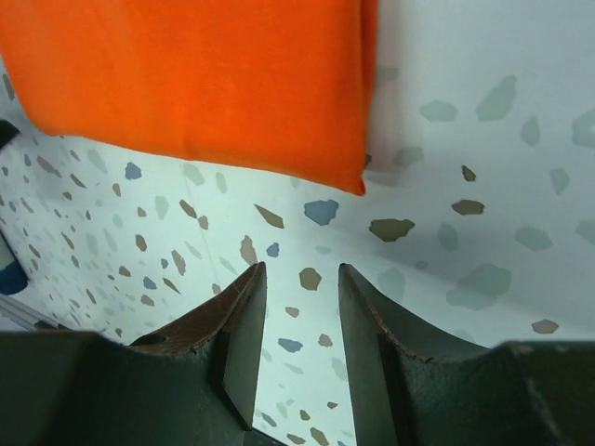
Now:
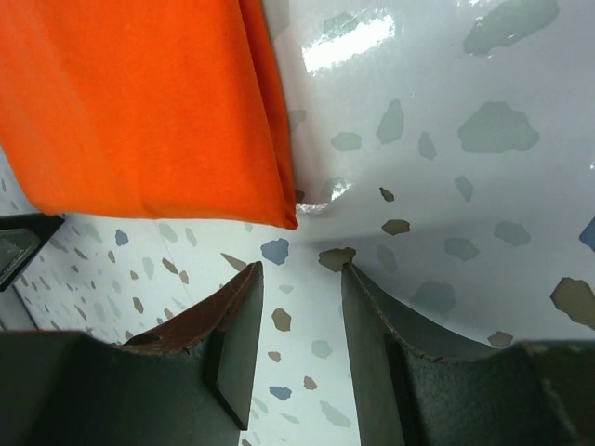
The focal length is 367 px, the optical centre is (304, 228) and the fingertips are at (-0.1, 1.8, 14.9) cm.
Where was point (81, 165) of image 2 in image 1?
[109, 88]
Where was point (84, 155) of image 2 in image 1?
[115, 77]
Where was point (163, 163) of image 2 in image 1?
[223, 104]
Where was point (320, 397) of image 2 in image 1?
[333, 354]
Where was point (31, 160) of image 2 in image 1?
[38, 70]
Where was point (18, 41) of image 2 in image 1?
out of view
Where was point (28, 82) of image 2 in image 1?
out of view
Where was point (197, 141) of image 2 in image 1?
[274, 86]
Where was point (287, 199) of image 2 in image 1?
[362, 164]
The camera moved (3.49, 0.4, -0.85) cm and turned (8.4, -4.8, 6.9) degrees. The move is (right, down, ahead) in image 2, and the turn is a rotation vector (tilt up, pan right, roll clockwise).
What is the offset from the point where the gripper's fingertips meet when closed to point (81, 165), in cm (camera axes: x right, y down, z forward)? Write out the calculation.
Match in image 1: (109, 88)
Lens distortion: small
Without the rotation = (109, 88) rotated by (-8.4, 4.8, -6.9) degrees = (142, 171)
Shift in x = 142 - 81 = 61 px
Pixels from centre = 142 - 304 = -162 px
Depth = (focal length * move right - pixels from centre * move ahead) / shift = (367 * 3.49 - (-162) * (-0.85)) / 61 = (1280.83 - 137.7) / 61 = 1143.13 / 61 = 18.7 cm
Right of the camera = (x - centre x) * depth / focal length = (81 - 304) * 18.7 / 367 = -11.4 cm
Down from the camera = (y - centre y) * depth / focal length = (165 - 228) * 18.7 / 367 = -3.2 cm
From the fingertips = (right, down, depth) - fingertips = (-11.4, -3.2, 18.7) - (-0.1, 1.8, 14.9) = (-11.3, -5.0, 3.8) cm
Is that point where the fingertips would close? no
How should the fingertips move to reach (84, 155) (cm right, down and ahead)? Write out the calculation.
Match in image 1: (115, 77)
Lens distortion: small
Without the rotation = (115, 77) rotated by (-8.4, 4.8, -6.9) degrees = (147, 161)
Shift in x = 147 - 84 = 63 px
Pixels from centre = 147 - 304 = -157 px
Depth = (focal length * move right - pixels from centre * move ahead) / shift = (367 * 3.49 - (-157) * (-0.85)) / 63 = (1280.83 - 133.45) / 63 = 1147.38 / 63 = 18.2 cm
Right of the camera ≈ -11.1 cm
Down from the camera ≈ -3.7 cm
From the fingertips = (right, down, depth) - fingertips = (-11.1, -3.7, 18.2) - (-0.1, 1.8, 14.9) = (-11.0, -5.5, 3.3) cm
Is that point where the fingertips would close? no
